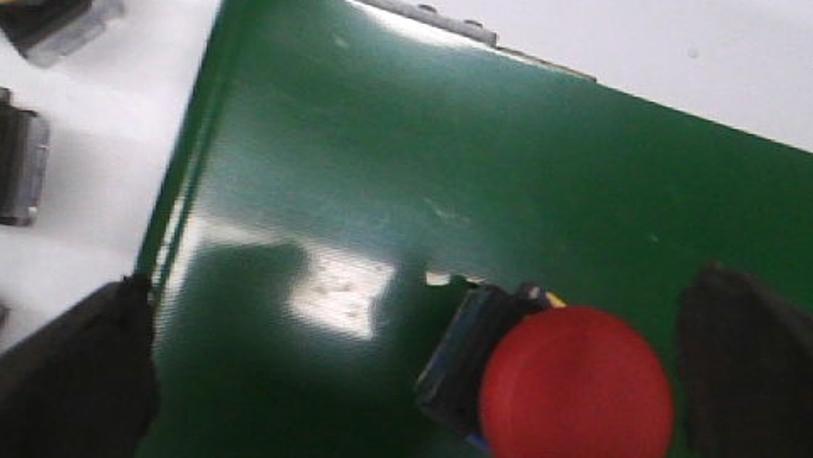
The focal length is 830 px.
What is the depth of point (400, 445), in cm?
22.2
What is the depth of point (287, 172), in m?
0.227
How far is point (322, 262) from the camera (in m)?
0.225
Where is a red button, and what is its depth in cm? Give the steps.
Pixel: (575, 402)
Endpoints: (490, 445), (665, 375)
Size in pixels = √((665 − 490)² + (445 − 375)²) = 188 px
Physical size ≈ 3.7 cm
Depth = focal length × physical size ÷ size in pixels = 830 × 3.7 ÷ 188 = 16.3 cm
